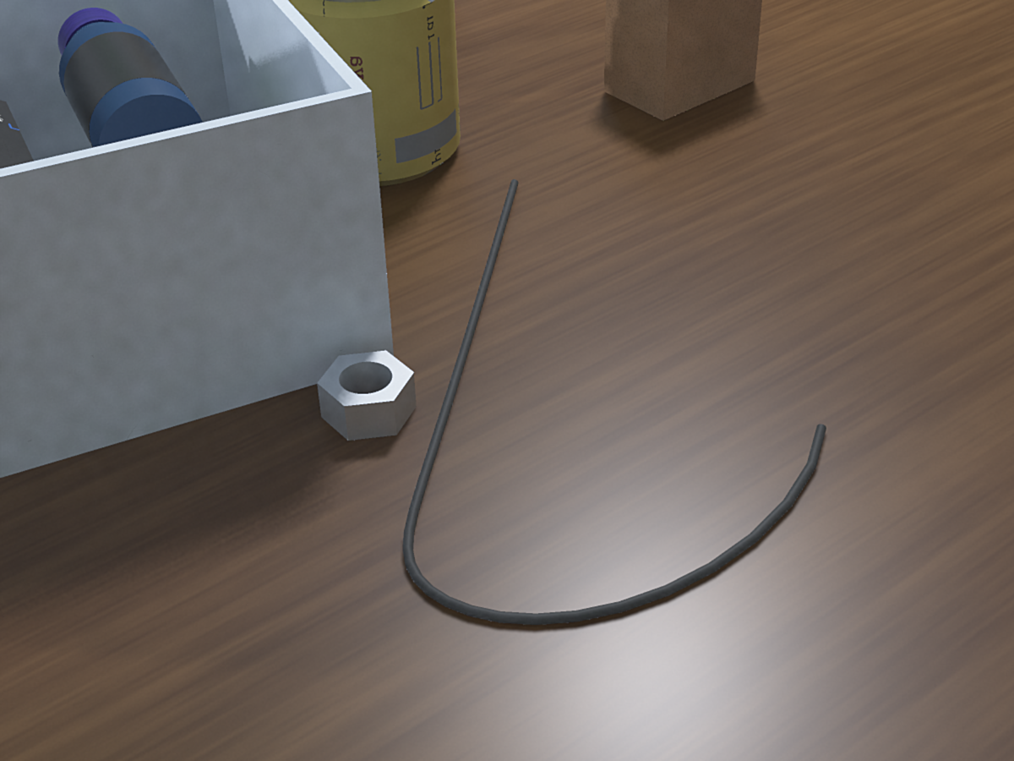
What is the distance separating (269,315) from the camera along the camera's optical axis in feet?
1.839

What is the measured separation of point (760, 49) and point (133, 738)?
54.0cm

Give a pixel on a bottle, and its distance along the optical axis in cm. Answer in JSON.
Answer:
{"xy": [118, 80], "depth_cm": 57.1}

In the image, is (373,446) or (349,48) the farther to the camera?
(349,48)

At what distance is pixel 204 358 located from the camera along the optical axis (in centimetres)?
55.8

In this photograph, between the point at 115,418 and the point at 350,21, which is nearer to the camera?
the point at 115,418

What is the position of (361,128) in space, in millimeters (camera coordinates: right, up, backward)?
(-53, 91, -533)

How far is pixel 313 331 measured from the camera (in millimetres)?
574

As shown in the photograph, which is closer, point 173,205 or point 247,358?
point 173,205

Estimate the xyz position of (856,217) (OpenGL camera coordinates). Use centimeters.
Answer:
(16.1, 7.5, -68.0)

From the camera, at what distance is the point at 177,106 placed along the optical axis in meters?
0.569

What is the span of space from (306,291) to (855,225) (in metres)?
0.264

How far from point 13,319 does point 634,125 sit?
356 millimetres

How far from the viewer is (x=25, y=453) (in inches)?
21.51

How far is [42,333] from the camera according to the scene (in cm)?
52.2

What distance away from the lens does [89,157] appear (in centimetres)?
49.3

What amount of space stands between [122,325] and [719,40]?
367mm

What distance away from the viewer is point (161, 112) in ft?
1.863
